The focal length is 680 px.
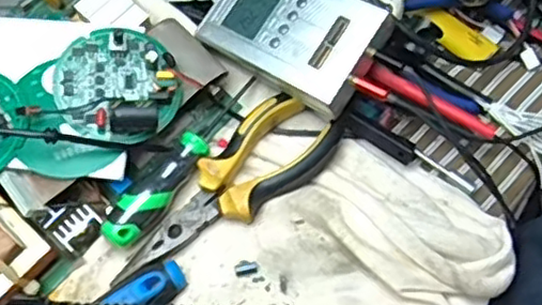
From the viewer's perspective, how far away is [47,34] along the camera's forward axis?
412 mm

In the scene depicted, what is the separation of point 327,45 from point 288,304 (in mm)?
151

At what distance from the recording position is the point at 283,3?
1.346ft

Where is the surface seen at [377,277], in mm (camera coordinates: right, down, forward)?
(60, 70, 380)

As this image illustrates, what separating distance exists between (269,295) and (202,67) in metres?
0.142

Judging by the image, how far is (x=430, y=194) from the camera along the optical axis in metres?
0.415

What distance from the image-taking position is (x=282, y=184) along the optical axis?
0.399 metres

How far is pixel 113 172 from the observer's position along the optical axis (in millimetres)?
385

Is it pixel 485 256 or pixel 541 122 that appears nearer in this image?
pixel 485 256

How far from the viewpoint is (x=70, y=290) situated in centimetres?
39.2

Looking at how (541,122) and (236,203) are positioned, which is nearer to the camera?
(236,203)

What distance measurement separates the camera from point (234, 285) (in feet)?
1.286

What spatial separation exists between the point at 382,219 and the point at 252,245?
0.078 meters

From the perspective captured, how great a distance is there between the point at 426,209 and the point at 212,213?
128 mm

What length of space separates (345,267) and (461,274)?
65 mm

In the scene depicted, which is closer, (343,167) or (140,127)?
(140,127)

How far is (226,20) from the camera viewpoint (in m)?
0.417

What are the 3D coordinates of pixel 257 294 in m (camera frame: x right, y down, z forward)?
(-0.008, 0.082, 0.391)

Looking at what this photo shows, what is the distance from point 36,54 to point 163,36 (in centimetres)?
7.5

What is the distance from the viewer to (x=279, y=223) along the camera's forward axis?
39.8 centimetres

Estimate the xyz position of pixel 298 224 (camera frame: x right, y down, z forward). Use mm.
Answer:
(16, 42, 399)
